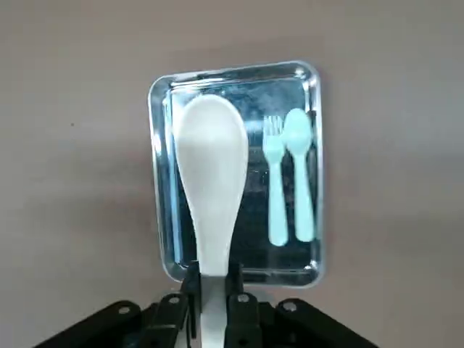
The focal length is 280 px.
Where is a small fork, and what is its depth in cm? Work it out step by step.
Position in the image: (272, 127)
Edges: (272, 116), (277, 245)
Size in the image = sqrt((277 - 272)**2 + (245 - 116)**2) = 129 px
Real size ~ 15.9 cm
Depth = focal length * real size / size in the image = 280 * 15.9 / 129 = 34.5 cm
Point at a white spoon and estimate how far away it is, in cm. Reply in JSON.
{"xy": [210, 133], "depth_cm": 14.0}
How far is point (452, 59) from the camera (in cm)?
29.3
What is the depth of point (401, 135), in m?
0.311
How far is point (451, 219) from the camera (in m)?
0.309
